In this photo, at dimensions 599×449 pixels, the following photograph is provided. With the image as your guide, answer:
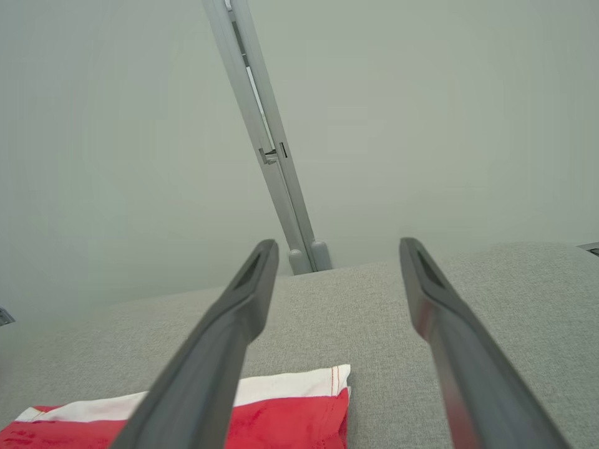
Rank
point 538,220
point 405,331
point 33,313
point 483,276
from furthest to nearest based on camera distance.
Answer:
1. point 33,313
2. point 538,220
3. point 483,276
4. point 405,331

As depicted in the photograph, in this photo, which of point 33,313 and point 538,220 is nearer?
point 538,220

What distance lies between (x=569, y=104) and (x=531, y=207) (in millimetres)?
226

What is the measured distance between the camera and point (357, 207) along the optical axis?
2.309ft

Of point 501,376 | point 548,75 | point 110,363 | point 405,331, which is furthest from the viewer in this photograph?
point 548,75

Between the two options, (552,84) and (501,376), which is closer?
(501,376)

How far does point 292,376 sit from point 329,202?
18.85 inches

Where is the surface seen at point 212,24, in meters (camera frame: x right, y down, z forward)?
(-0.155, -0.361, 0.560)

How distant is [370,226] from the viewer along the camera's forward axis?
28.42 inches

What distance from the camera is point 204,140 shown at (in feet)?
2.172

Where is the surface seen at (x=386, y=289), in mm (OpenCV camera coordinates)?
(108, 79, 370)

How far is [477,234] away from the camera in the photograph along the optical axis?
699mm

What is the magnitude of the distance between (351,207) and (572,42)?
0.524 m

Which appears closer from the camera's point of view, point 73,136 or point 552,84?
point 552,84

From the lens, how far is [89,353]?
41.5cm

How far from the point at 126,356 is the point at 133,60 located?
1.743 feet

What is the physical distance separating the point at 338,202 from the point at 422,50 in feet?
1.131

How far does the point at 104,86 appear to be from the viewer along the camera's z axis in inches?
24.95

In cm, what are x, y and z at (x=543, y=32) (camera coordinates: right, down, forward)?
(44.3, -35.2, 50.5)

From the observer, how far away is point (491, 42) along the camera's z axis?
524 millimetres

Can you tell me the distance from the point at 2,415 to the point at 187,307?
22.3 centimetres

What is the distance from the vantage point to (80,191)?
0.752m

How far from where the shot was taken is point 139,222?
0.773m
